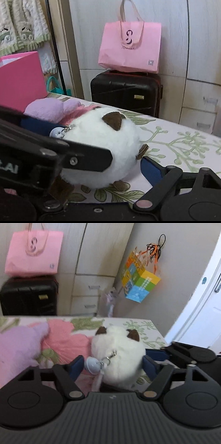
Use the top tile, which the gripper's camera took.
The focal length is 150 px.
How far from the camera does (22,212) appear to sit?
0.04m

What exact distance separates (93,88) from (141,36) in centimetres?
37.0

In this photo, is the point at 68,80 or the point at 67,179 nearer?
the point at 67,179

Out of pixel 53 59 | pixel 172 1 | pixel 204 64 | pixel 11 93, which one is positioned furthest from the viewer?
pixel 53 59

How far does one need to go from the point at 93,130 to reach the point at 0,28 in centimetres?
108.2

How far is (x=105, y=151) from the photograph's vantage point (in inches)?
4.28

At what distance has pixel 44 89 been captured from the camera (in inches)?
13.30

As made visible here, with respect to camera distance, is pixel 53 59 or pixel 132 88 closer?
pixel 132 88

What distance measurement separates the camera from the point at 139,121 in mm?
246

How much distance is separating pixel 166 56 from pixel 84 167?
0.84 metres

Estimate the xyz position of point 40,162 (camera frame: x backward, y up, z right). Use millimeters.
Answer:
(-60, -22, -30)

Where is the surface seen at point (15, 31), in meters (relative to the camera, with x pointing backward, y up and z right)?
(-0.833, 0.564, -0.630)

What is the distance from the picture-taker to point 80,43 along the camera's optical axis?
3.117ft

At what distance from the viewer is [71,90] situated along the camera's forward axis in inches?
51.07

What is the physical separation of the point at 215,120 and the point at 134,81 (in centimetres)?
59.8

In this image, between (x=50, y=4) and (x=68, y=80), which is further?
(x=68, y=80)

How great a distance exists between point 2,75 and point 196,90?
0.91m

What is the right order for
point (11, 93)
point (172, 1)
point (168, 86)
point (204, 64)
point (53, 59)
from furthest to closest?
1. point (53, 59)
2. point (168, 86)
3. point (204, 64)
4. point (172, 1)
5. point (11, 93)

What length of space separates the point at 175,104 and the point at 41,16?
1.11 metres

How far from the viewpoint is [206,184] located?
0.242 ft

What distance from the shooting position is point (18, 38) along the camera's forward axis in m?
0.86

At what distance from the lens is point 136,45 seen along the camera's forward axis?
0.71 meters

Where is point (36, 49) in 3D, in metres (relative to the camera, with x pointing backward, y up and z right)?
(-1.078, 0.495, -0.571)
